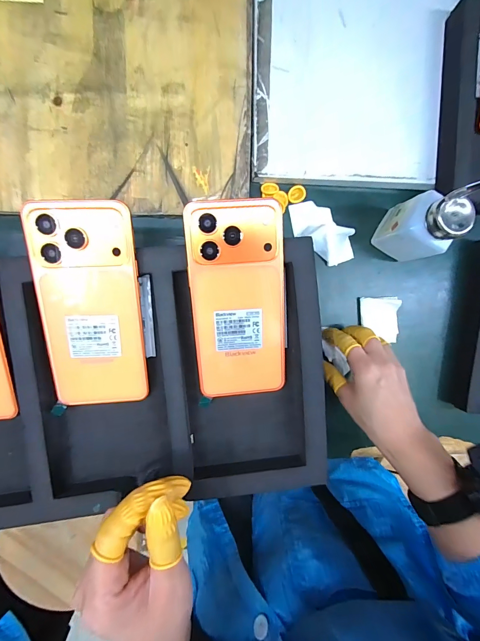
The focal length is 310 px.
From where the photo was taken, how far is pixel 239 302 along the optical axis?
259mm

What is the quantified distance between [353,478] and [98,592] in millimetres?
489

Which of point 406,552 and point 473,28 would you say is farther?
point 406,552

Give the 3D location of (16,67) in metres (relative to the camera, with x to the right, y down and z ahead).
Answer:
(-0.249, -0.282, 0.345)

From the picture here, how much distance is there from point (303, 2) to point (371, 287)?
341 millimetres

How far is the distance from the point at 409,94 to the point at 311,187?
0.531 feet

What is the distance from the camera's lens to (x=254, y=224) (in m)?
0.243

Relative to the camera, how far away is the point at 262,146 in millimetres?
361

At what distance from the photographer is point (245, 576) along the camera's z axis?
40.0 centimetres

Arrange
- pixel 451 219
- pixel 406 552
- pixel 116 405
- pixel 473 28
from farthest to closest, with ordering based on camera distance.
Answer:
pixel 406 552 > pixel 473 28 > pixel 451 219 > pixel 116 405

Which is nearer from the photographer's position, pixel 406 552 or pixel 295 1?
pixel 295 1

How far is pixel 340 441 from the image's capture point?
438 mm

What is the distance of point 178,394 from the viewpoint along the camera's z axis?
0.859 ft

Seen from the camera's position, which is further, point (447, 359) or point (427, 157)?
point (447, 359)

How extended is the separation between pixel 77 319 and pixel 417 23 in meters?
0.506

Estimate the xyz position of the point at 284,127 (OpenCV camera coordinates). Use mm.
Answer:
(53, -227, 366)

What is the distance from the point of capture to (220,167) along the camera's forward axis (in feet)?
1.196

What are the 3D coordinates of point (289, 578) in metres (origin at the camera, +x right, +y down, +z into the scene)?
(0.059, 0.304, 0.366)

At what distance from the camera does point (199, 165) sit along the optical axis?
1.193 ft

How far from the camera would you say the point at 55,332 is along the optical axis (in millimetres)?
249

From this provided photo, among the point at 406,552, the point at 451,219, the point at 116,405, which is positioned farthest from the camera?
the point at 406,552

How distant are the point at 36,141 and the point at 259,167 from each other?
0.843 ft

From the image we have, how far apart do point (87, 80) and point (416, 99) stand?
15.40 inches
